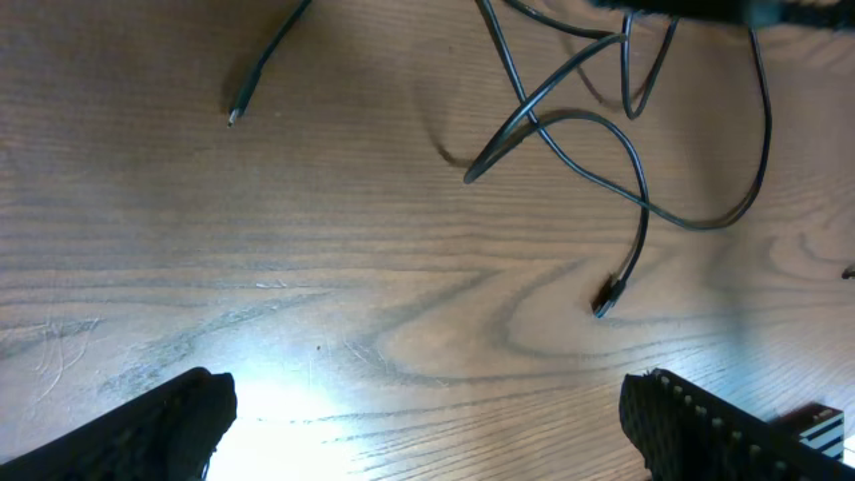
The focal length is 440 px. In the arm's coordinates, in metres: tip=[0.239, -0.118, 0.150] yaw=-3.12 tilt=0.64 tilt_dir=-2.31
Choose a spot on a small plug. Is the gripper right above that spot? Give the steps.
Small plug: at (609, 293)
Spot straight below the gripper: (293, 299)
Gap right in the picture ≈ 0.246 m
Gap up in the picture ≈ -0.008 m
Picture right, in the arm's axes = (cos(yaw), sin(yaw)) = (cos(-3.12), sin(-3.12)) = (-1.000, -0.022)
Picture up, in the arm's axes = (-sin(yaw), cos(yaw)) = (0.022, -1.000)
Move = gap right · picture right + gap up · picture up = 0.246 · (-1.000, -0.022) + (-0.008) · (0.022, -1.000) = (-0.246, 0.003) m
Goal = tip + move = (0.239, -0.118) + (-0.246, 0.003) = (-0.007, -0.115) m
Distance to move = √((-0.246)² + 0.003²) = 0.246 m
Lined up (within 0.02 m)? 0.246 ≥ 0.02, so no
